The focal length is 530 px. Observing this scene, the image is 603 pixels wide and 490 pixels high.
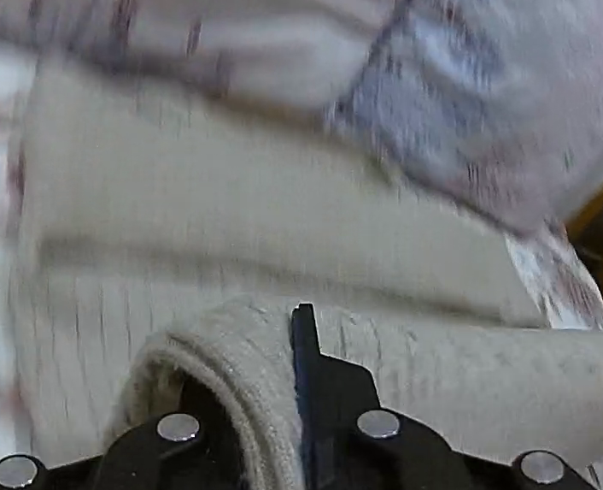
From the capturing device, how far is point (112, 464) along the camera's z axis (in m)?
0.070

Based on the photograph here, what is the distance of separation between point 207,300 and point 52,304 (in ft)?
0.287

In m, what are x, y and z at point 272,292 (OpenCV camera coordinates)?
(-0.017, 0.029, 0.323)

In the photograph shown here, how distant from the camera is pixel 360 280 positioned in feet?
1.282

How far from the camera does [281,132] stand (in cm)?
45.8

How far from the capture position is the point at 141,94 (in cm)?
36.5

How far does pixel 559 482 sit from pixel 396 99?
1.618 ft

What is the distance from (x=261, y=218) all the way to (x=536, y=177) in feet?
1.375

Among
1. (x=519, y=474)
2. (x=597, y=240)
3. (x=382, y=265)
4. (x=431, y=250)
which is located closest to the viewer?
(x=519, y=474)

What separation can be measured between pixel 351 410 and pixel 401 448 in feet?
0.046

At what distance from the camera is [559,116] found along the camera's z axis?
22.60 inches

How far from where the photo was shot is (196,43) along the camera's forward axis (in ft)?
1.223

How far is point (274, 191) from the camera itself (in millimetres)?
404

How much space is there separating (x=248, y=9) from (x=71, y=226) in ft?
0.732

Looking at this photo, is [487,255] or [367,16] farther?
[487,255]

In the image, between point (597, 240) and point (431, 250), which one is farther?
point (597, 240)

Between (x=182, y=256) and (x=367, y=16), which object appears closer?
(x=182, y=256)

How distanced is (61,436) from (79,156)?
6.73 inches

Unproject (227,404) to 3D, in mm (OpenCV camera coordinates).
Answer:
(-12, 27, 85)

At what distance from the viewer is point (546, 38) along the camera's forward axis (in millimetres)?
511

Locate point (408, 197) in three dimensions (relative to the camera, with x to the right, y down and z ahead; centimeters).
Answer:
(11.2, -4.8, 54.0)

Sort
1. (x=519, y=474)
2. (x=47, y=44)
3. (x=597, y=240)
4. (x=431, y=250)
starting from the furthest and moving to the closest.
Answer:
(x=597, y=240)
(x=431, y=250)
(x=47, y=44)
(x=519, y=474)

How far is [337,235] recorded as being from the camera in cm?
41.5
